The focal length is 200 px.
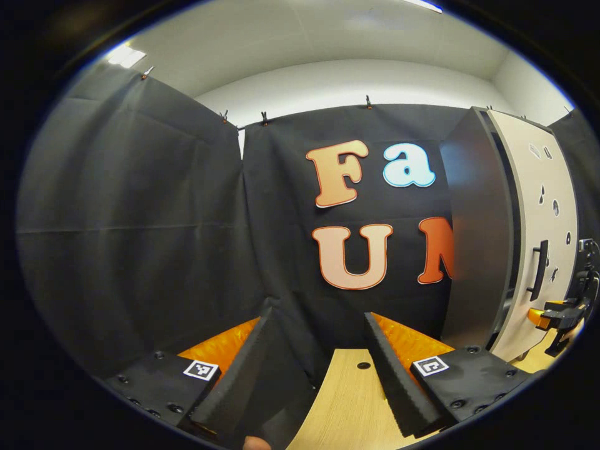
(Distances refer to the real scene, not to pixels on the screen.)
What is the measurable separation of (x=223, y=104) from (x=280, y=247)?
1.61m

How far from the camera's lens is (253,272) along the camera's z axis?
82.7 cm

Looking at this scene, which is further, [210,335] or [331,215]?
[331,215]

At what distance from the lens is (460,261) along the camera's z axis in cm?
48.3

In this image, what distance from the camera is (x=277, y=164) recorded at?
931 mm

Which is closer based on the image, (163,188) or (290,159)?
(163,188)

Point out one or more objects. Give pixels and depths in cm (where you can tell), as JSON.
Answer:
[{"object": "tall cabinet", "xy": [476, 231], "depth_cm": 37.9}, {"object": "black handle", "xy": [540, 269]}, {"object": "light wooden table", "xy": [345, 400]}]

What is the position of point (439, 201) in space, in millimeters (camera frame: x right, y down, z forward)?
(569, -113, 674)

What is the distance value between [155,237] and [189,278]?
0.18 m

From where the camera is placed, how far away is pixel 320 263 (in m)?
0.86

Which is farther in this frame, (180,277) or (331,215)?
(331,215)

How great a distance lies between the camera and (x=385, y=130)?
78.9 cm

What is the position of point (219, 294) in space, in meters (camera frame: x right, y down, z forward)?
(-0.286, 0.276, 0.625)

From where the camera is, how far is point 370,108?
0.81 metres

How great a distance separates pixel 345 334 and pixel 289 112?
54.61 inches

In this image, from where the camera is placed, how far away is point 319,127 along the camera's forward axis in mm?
884

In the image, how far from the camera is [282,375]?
28.36 inches

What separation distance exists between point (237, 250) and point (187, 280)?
28.0cm
